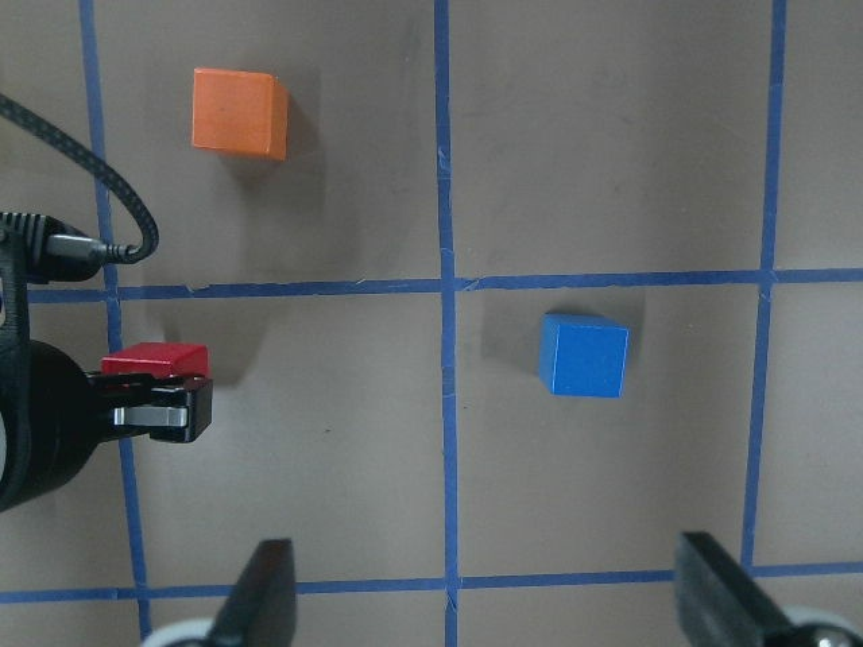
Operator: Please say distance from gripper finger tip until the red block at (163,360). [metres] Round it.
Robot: Distance from the claw tips to the red block at (163,360) is estimated at 0.31 m.
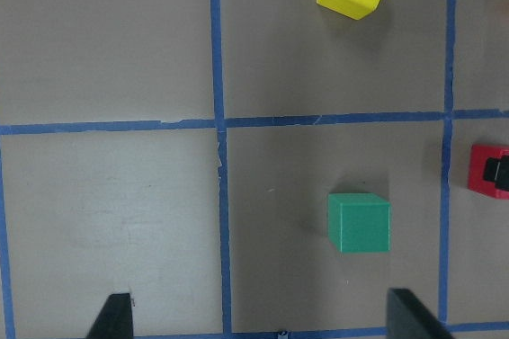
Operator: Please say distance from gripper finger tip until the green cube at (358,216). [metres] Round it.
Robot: Distance from the claw tips to the green cube at (358,216) is estimated at 0.27 m.
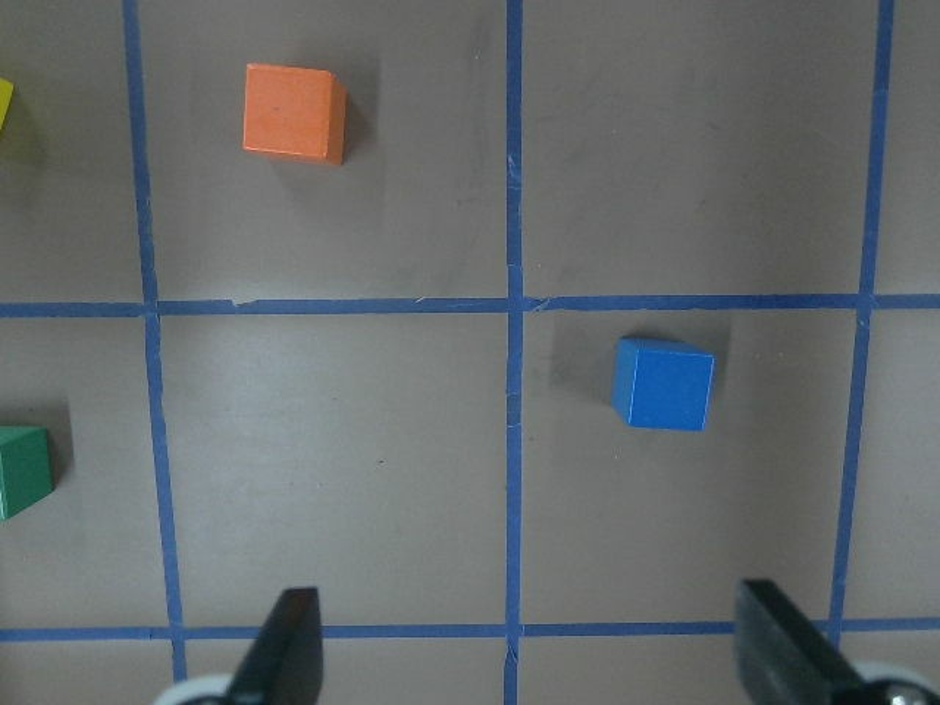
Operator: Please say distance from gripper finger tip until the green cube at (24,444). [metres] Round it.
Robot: Distance from the claw tips to the green cube at (24,444) is estimated at 0.43 m.
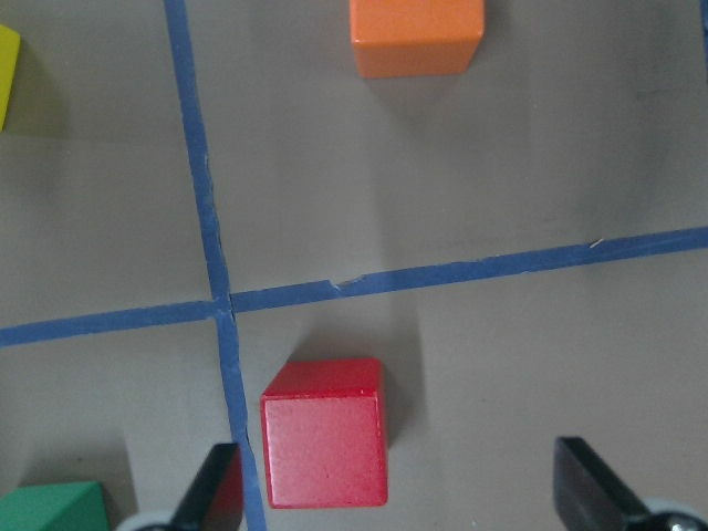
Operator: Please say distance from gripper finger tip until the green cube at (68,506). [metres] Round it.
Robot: Distance from the claw tips to the green cube at (68,506) is estimated at 0.18 m.
